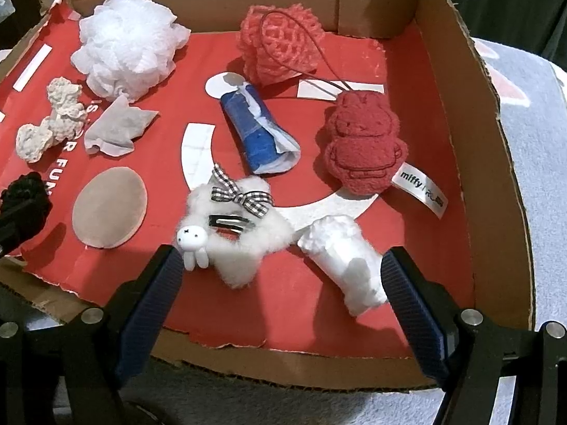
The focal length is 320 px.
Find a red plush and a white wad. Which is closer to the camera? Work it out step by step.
Red plush: pixel (362, 141), depth ≈ 16.8 cm
White wad: pixel (346, 256), depth ≈ 14.0 cm
Comparison: 14.0 < 16.8
Answer: white wad
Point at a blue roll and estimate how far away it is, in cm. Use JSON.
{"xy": [258, 136], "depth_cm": 18.6}
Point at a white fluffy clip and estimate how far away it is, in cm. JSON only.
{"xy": [235, 229], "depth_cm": 16.0}
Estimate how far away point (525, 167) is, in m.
0.185
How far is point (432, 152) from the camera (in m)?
0.174
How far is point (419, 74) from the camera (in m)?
0.213
